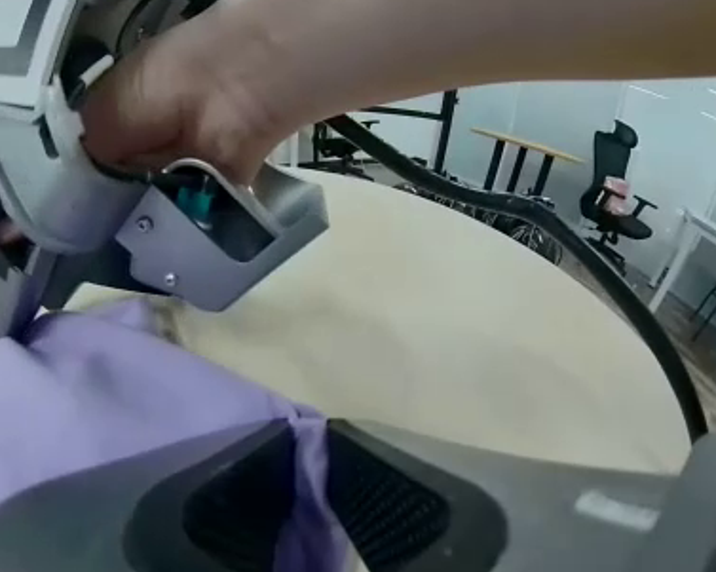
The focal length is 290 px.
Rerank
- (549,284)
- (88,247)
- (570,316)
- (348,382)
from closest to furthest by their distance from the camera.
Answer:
(88,247) < (348,382) < (570,316) < (549,284)

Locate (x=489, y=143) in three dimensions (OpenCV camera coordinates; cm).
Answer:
(141.8, -147.4, 279.7)

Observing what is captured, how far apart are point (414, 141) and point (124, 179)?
13.709 feet

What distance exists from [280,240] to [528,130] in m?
3.162

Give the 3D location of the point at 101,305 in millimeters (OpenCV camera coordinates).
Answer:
(-180, 15, 154)

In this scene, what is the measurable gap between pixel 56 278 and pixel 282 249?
119 mm

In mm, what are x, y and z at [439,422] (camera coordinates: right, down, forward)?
(39, 62, 126)

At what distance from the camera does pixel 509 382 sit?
15.0cm

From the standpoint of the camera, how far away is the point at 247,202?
4.12 inches

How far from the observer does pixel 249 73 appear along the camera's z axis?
8.9 cm

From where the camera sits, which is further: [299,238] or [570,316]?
[570,316]

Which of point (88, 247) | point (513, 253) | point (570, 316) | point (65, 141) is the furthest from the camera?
point (513, 253)

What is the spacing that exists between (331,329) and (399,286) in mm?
70

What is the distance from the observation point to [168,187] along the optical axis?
91 mm

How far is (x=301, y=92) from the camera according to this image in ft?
0.319

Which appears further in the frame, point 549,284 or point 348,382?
point 549,284

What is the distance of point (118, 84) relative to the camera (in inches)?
2.86

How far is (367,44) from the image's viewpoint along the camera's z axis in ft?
0.294

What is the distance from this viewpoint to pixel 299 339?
156 mm

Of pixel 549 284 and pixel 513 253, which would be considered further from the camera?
pixel 513 253

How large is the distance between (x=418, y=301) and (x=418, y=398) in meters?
0.078

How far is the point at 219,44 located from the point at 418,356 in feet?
0.570

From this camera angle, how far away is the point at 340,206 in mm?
333
